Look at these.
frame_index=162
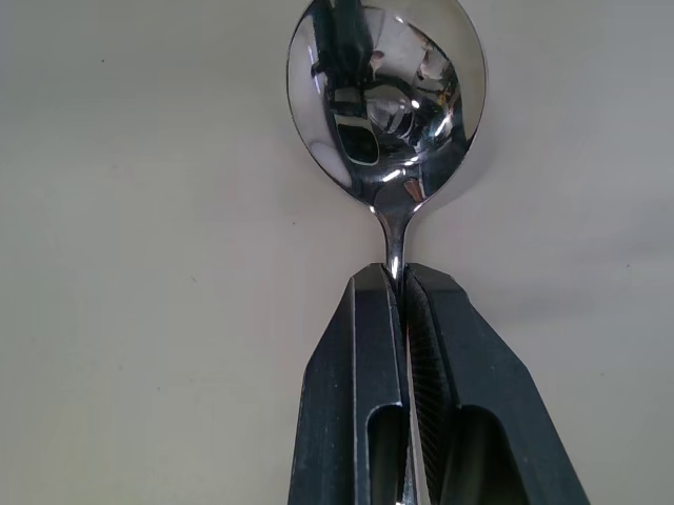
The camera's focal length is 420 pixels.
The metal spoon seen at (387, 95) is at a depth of 96 mm.
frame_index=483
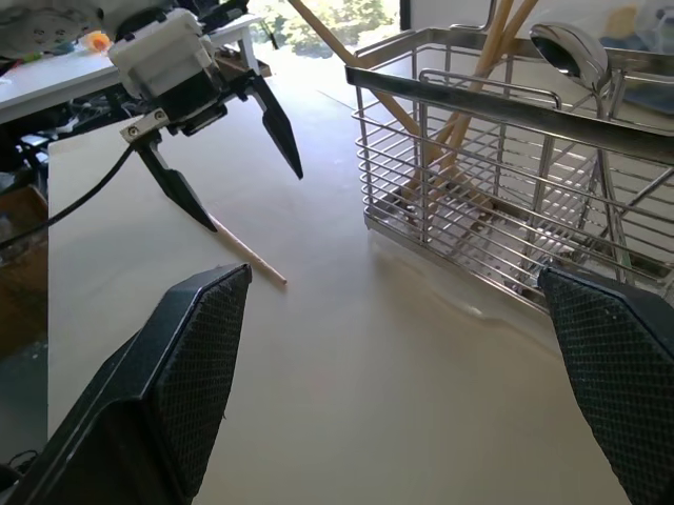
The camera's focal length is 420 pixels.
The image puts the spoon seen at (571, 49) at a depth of 202 mm.
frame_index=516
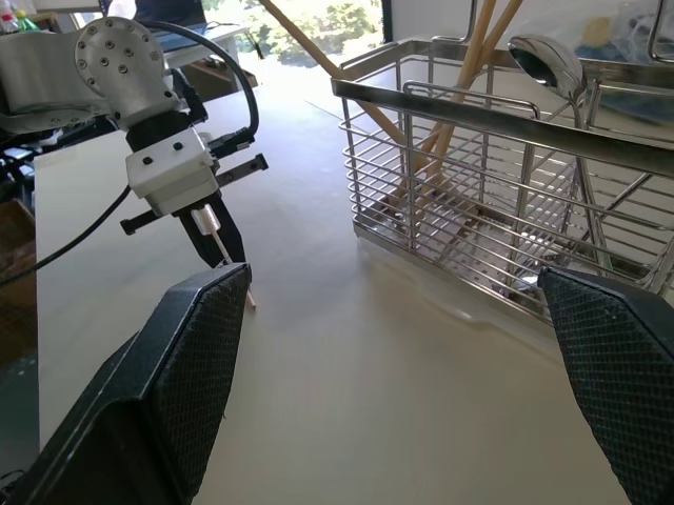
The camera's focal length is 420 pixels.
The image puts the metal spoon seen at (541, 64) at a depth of 213 mm.
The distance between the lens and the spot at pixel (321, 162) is 483 mm.
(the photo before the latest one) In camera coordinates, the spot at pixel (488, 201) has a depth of 331 mm.
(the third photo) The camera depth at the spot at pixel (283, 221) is 403 mm.
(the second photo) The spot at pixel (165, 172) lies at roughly 274 mm from the camera.
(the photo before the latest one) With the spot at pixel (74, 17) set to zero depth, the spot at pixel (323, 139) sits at 247 mm.
